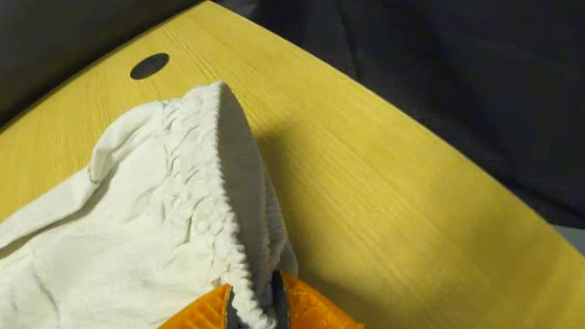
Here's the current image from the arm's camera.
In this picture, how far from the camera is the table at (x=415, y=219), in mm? About 178mm.
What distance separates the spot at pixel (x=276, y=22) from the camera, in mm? About 553mm.
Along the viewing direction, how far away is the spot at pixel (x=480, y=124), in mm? About 491mm.
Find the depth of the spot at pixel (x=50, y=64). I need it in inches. About 15.5in.
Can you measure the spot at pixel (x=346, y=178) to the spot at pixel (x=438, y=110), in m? About 0.428m.
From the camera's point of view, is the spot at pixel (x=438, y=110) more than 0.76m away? No.
